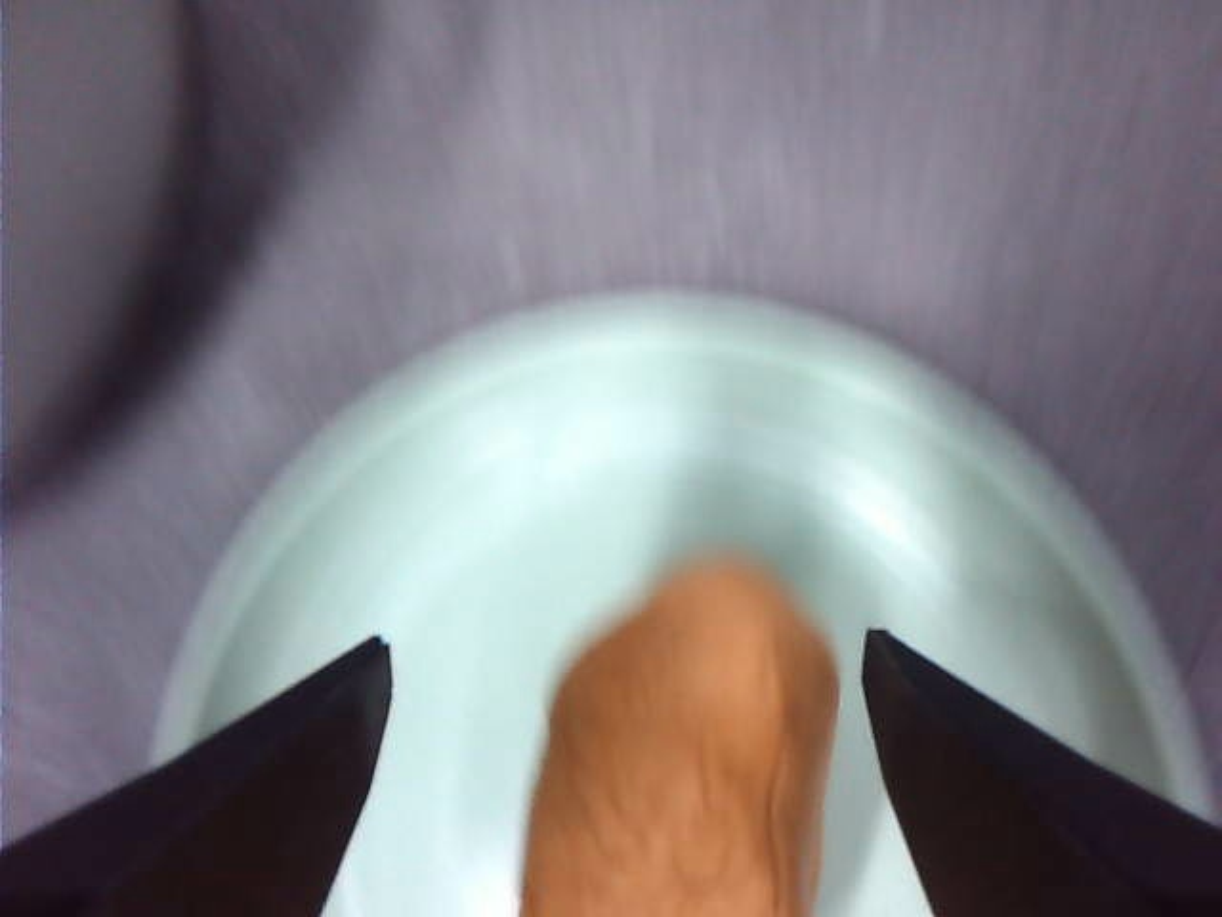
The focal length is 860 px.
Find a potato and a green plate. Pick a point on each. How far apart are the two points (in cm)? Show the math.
Potato: at (690, 746), depth ≈ 13.1 cm
Green plate: at (382, 556), depth ≈ 19.9 cm
Difference in the image plane ≈ 6.9 cm
Depth difference = 19.9 − 13.1 = 6.8 cm
Straight-line distance = √(difference in the image plane² + depth difference²) = √(6.9² + 6.8²) = 9.7 cm
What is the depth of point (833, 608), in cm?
18.3
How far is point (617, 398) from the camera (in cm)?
19.6
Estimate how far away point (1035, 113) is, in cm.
20.5
